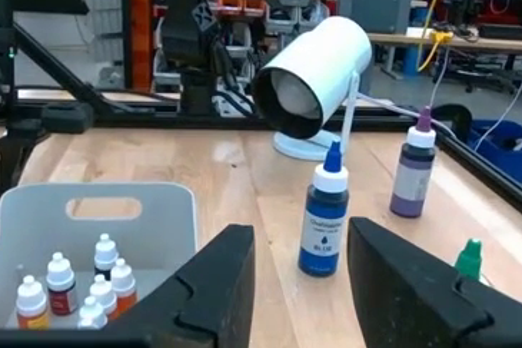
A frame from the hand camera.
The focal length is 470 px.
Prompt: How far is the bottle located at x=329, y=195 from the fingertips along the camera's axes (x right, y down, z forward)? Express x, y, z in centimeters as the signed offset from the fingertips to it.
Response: (4.5, 1.2, 24.5)

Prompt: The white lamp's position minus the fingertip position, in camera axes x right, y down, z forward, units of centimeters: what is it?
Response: (4.1, -9.8, 40.8)

